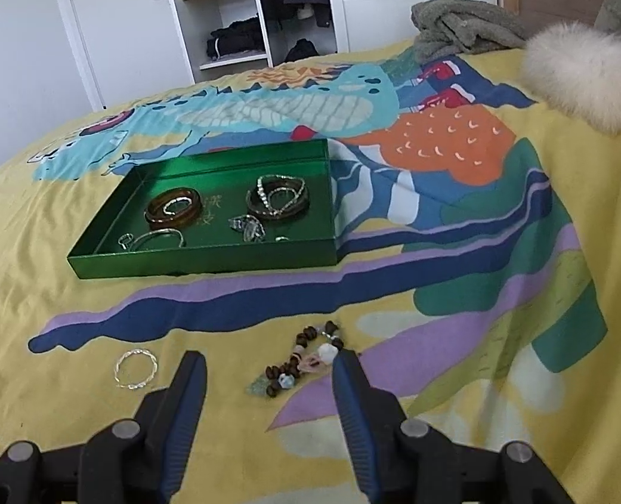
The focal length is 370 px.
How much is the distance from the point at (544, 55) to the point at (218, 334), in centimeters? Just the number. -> 51.2
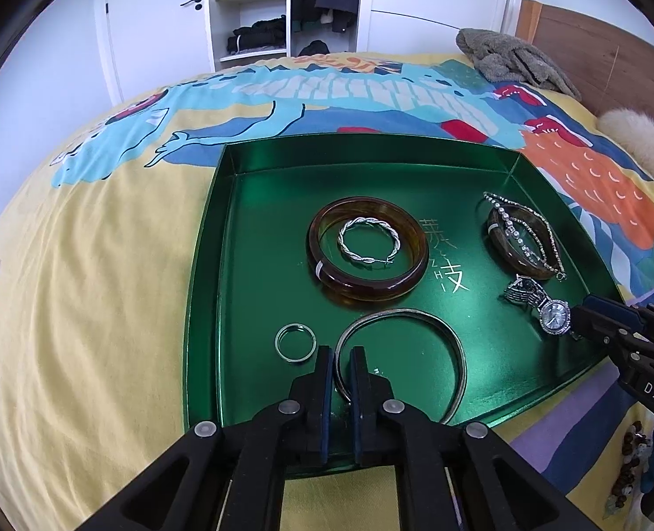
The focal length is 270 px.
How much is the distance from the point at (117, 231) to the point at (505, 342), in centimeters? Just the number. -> 30.5
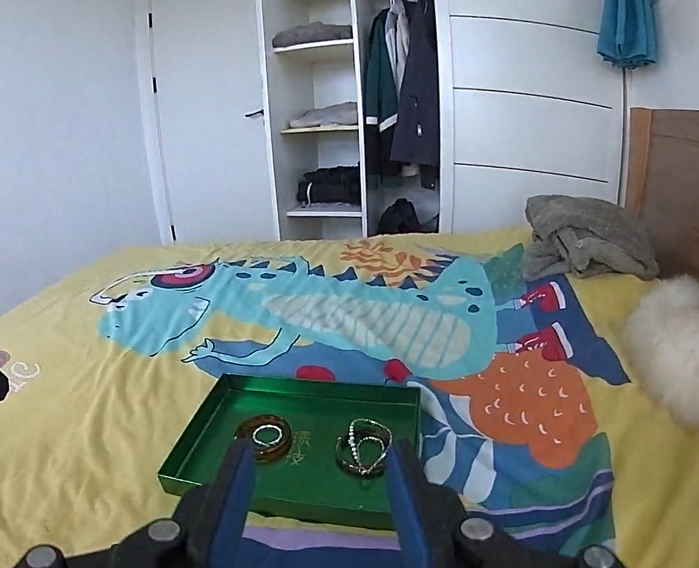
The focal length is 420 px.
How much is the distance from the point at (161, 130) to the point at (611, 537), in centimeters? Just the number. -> 284.4
